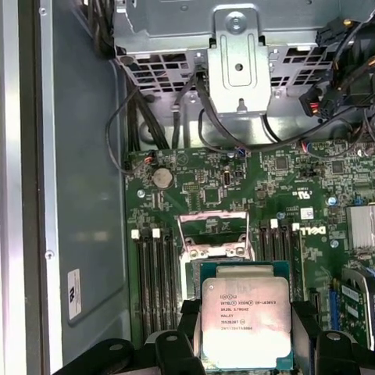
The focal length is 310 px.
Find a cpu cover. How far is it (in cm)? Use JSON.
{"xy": [212, 226], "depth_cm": 31.6}
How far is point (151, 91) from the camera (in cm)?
32.5
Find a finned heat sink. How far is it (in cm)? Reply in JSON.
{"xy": [369, 224], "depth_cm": 31.0}
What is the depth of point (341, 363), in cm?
8.9
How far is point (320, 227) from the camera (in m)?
0.318
